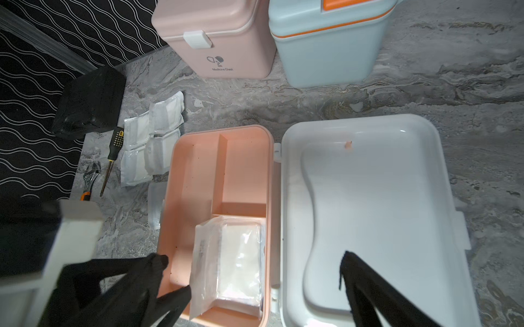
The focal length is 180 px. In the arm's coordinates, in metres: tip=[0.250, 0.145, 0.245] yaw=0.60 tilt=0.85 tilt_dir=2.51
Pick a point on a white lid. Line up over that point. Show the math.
White lid: pixel (368, 200)
Going straight down, the gripper lands at: (295, 243)
Offset right in the image ≈ 0.085 m
Offset up in the image ≈ 0.046 m
Image right, in the arm's axes = (cos(yaw), sin(yaw)) = (cos(0.60), sin(0.60)) = (0.825, 0.565)
Image up, in the arm's axes = (-sin(yaw), cos(yaw)) = (-0.565, 0.825)
Move = offset right * image right + offset up * image up = 0.085 * (0.825, 0.565) + 0.046 * (-0.565, 0.825) = (0.044, 0.086) m
Target = tip + move = (0.250, 0.145) + (0.044, 0.086) = (0.294, 0.231) m
Distance to move = sqrt(0.044^2 + 0.086^2) = 0.097 m
Lined up to begin with (within 0.02 m)? 0.097 >= 0.02, so no
